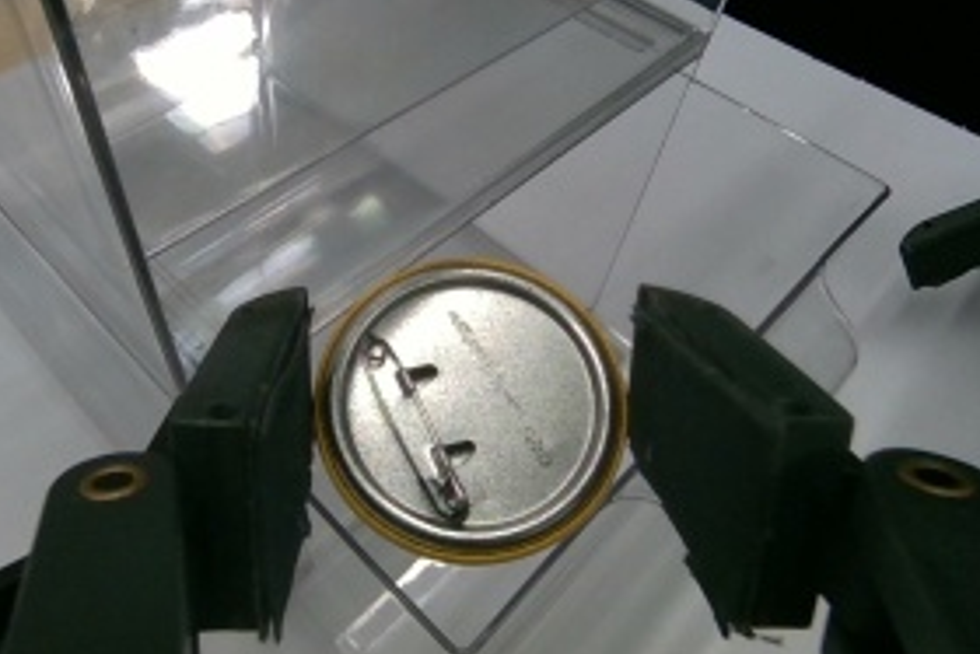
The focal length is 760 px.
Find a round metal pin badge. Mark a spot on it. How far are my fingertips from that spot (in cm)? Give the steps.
Where the fingertips would meet: pixel (457, 355), depth ≈ 11.4 cm
Round metal pin badge: pixel (470, 382), depth ≈ 9.2 cm
Forward = object depth − fingertip depth = 9.2 − 11.4 = -2.2 cm
Right of the fingertips ≈ 0.0 cm
Down from the fingertips ≈ 0.2 cm
Total distance = √(forward² + right² + down²) = √((-2.2)² + 0.0² + 0.2²) = 2.2 cm
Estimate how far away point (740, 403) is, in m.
0.074
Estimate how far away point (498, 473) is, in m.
0.088
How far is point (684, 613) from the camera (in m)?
0.211
